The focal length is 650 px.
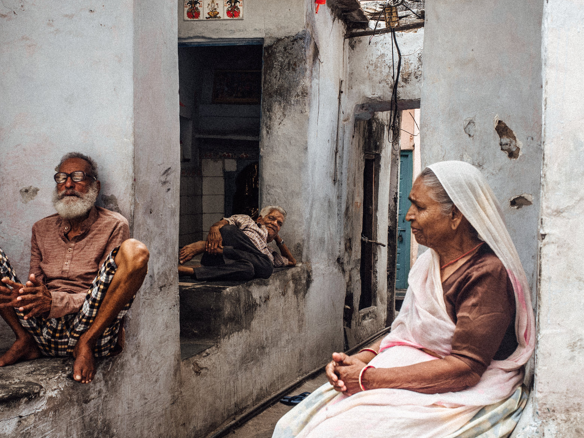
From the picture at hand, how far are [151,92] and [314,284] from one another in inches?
152

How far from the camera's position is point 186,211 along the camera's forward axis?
27.9ft

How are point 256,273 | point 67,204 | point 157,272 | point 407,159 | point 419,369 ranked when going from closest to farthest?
1. point 419,369
2. point 67,204
3. point 157,272
4. point 256,273
5. point 407,159

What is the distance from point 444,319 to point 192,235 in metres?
6.66

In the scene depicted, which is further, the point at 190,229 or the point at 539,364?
the point at 190,229

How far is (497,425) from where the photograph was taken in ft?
7.61

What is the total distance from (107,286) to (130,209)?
64 centimetres

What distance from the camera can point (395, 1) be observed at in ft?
15.6

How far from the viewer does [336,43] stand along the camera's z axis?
26.3 ft

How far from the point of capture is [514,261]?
2272 mm

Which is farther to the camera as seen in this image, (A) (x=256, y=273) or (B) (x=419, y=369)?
(A) (x=256, y=273)

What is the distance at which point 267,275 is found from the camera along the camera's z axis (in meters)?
5.94

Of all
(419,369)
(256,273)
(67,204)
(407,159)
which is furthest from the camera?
(407,159)

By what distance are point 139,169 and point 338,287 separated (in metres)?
4.88

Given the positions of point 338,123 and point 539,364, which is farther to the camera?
point 338,123

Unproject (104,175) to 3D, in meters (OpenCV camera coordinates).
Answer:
(-1.05, -0.24, 3.57)

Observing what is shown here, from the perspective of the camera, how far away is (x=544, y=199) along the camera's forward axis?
226 centimetres

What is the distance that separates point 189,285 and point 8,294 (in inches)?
93.9

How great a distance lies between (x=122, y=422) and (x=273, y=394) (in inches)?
104

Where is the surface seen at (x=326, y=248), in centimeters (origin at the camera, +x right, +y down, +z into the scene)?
(39, 34, 772)

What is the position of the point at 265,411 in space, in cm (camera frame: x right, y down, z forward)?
(-23, 162, 553)

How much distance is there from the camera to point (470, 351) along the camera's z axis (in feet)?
7.23

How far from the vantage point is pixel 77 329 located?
3.13 metres
